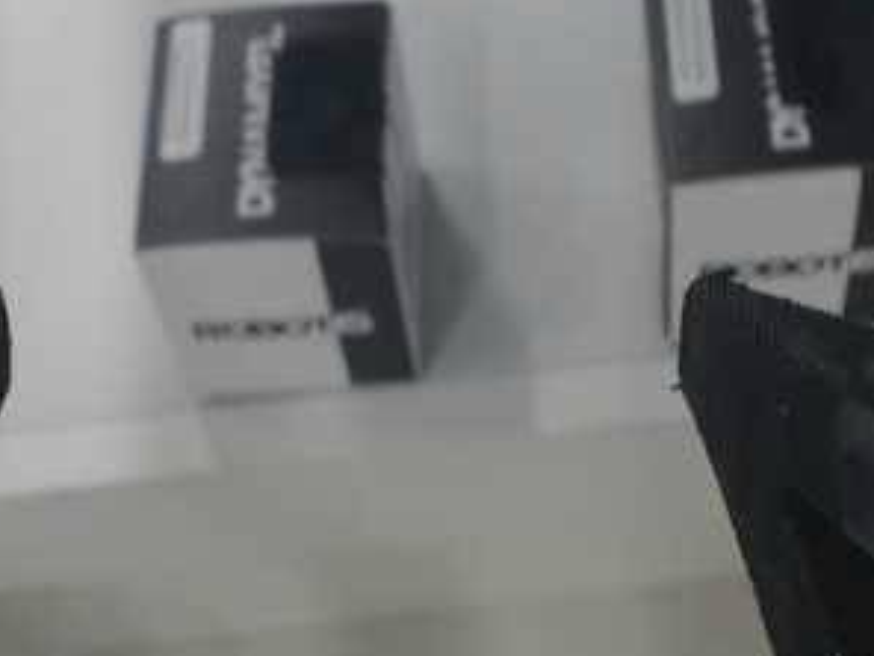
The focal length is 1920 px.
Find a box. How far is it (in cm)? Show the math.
Location: (279, 199)
Opposite edges: (261, 11), (292, 388)
Apparent size = √((292 − 261)² + (388 − 11)²) = 378 px
Real size ≈ 7.5 cm
Distance from the camera = focal length × real size ÷ apparent size = 1920 × 7.5 ÷ 378 = 38.1 cm
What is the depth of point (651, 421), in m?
0.377
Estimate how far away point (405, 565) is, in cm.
42.5
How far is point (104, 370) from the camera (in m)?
0.402
